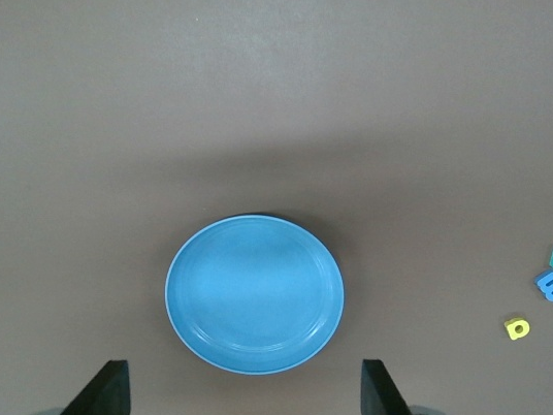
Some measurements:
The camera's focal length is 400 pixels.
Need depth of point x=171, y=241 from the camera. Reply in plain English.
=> Around 44.6 cm.
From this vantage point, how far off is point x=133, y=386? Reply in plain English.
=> Looks like 49.6 cm.
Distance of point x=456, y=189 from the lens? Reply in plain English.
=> It's roughly 43.3 cm from the lens.
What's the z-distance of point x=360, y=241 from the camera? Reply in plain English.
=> The depth is 44.8 cm.
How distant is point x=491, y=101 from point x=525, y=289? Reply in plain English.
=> About 22.4 cm apart.
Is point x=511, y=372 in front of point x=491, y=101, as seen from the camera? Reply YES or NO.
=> NO.
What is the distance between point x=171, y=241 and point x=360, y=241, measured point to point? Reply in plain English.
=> approx 21.1 cm
